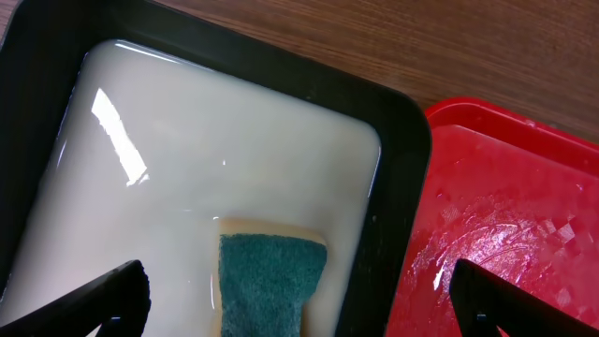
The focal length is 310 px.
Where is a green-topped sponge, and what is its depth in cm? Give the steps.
Location: (270, 280)
Edge pixels: (220, 285), (316, 285)
Apparent size = 316 − 220 = 96 px
Actual size ≈ 4.6 cm
Depth = focal length × actual size / apparent size = 310 × 4.6 / 96 = 14.9 cm
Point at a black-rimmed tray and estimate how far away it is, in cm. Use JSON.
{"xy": [398, 187], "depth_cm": 16.3}
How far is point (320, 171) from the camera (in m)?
0.178
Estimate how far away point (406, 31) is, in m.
0.197
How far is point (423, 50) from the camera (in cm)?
19.9
